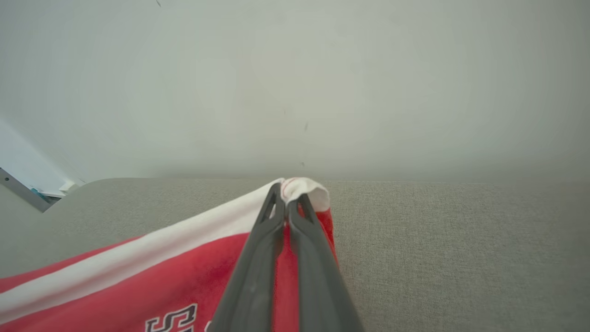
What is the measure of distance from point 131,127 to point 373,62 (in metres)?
0.539

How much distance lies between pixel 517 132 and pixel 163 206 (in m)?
0.530

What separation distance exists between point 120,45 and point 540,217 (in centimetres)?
63.9

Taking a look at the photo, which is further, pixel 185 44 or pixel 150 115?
pixel 150 115

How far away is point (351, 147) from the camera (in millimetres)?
405

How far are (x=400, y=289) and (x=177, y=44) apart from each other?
445mm

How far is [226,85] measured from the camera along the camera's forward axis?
0.389 meters

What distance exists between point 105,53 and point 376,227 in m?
0.543

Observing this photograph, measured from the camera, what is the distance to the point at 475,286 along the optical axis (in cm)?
17.9

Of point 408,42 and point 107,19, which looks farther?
point 107,19

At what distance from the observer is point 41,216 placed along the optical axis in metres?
0.404

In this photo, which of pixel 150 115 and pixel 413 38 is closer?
pixel 413 38

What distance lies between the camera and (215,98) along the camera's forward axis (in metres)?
0.412

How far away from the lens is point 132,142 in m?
0.563

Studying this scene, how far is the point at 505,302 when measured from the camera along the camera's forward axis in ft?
0.544

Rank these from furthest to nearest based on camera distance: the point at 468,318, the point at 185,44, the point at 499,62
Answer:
the point at 185,44 > the point at 499,62 > the point at 468,318

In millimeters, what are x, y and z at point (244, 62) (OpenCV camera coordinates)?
(-76, -161, 352)

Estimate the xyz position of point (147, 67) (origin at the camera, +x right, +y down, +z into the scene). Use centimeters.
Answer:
(-26.6, -17.8, 40.5)

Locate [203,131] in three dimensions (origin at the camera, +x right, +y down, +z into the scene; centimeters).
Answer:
(-18.8, -7.1, 47.3)

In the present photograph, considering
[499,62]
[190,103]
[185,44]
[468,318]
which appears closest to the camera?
[468,318]

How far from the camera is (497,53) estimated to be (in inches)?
10.34

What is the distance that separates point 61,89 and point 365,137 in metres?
0.687

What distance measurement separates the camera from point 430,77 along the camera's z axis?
30.1 cm
